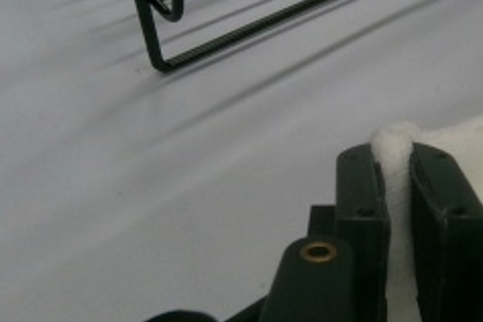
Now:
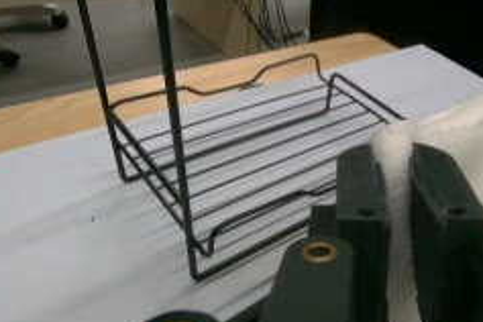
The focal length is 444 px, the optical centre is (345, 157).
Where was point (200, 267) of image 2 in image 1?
[167, 53]
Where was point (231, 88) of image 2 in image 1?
out of view
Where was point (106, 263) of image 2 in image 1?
[6, 40]
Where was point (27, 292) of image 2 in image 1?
out of view
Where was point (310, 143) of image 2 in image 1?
out of view
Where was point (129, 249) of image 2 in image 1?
[45, 21]
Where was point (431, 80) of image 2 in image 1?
out of view
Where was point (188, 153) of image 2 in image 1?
out of view
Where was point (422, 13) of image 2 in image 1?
out of view
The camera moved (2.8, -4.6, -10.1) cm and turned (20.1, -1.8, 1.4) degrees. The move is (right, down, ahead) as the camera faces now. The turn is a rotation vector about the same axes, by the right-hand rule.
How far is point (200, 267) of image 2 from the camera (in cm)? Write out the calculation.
Match in image 1: (167, 53)
Lens distortion: small
Corrected for the turn = (167, 53) rotated by (-20.1, 1.8, -1.4) degrees = (186, 215)
Shift in y = 215 - 267 = -52 px
Pixels from centre = 215 - 157 = 58 px
Depth = (focal length * move down - pixels from centre * move ahead) / shift = (444 * (-4.6) - 58 * (-10.1)) / (-52) = (-2042.4 - (-585.8)) / (-52) = -1456.6 / (-52) = 28.0 cm
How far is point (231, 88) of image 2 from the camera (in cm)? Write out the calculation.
Match in image 1: out of view, so can't triangulate
Depth ≈ 47.8 cm
